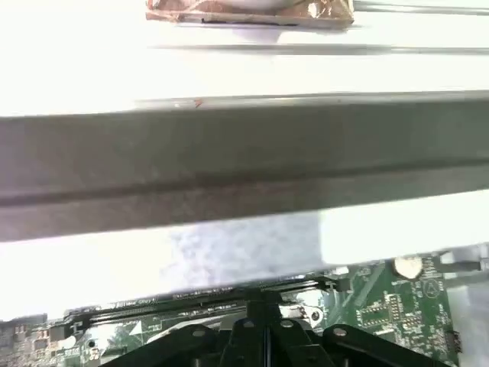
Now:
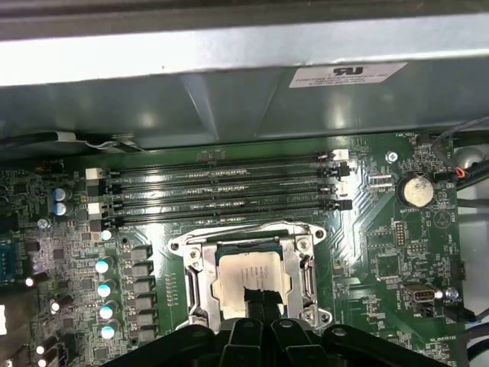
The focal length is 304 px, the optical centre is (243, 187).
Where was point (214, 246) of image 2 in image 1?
hidden
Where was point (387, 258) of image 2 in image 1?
[385, 334]
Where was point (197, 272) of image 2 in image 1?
out of view
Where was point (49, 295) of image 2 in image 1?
out of view
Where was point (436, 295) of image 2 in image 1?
out of view
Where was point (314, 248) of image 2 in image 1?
hidden
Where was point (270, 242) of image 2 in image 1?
hidden
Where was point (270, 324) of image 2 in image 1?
on the gripper
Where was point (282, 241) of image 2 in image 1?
hidden
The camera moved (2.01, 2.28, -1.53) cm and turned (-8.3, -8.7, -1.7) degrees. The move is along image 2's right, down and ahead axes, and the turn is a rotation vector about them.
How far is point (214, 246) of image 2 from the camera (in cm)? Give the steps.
Match in image 1: hidden, so can't triangulate
Depth ≈ 19.3 cm
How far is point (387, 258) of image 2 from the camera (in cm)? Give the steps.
Match in image 1: (385, 334)
Lens distortion: small
Corrected for the turn = (385, 334) rotated by (8.3, 8.7, 1.7) degrees = (431, 297)
Shift in x = 431 − 387 = 44 px
Pixels from centre = 431 − 243 = 188 px
Depth = (focal length × move right − pixels from centre × move ahead) / shift = (304 × 2.01 − 188 × (-1.53)) / 44 = (611.04 − (-287.64)) / 44 = 898.68 / 44 = 20.4 cm
